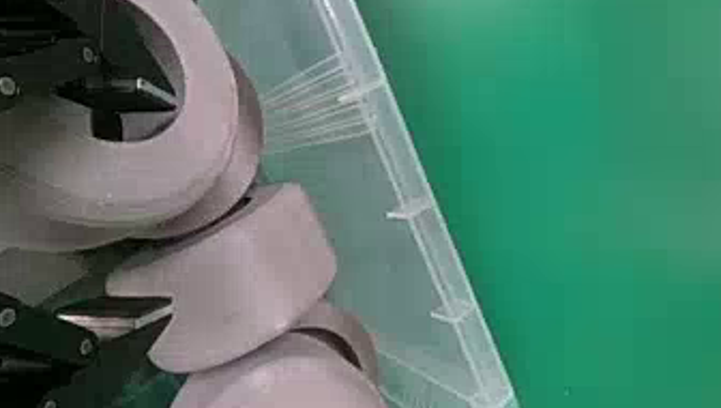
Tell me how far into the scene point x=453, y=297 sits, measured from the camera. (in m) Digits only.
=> 0.184
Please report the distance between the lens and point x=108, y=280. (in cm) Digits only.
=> 19.0
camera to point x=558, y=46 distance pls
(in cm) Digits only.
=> 41.1
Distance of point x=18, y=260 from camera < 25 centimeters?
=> Yes.
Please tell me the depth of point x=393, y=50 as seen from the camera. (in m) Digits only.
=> 0.339
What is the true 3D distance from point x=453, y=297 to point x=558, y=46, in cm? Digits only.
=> 32.2
